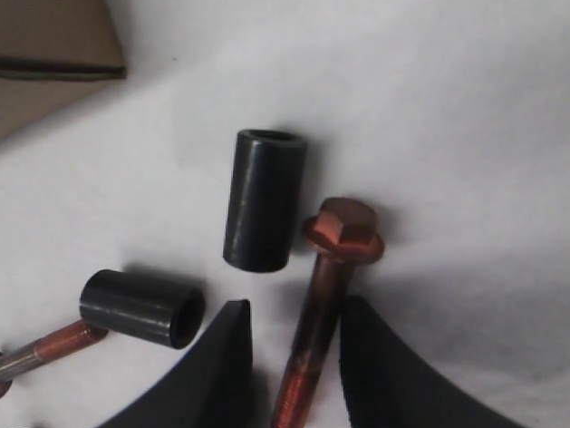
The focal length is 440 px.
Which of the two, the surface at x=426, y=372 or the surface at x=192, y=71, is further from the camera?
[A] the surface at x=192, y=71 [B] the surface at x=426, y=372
A
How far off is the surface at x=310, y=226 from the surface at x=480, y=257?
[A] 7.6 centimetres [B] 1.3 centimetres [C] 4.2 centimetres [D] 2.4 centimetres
C
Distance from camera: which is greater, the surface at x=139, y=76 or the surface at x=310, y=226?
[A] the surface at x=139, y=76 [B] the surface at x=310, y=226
A
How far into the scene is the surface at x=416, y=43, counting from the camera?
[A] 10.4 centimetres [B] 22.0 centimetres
A
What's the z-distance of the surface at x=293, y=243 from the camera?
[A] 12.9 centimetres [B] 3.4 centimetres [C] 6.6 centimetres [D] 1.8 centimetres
A
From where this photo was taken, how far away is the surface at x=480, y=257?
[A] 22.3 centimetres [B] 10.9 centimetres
B
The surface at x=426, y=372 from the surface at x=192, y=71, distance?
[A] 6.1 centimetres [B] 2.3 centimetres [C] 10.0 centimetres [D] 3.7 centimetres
C
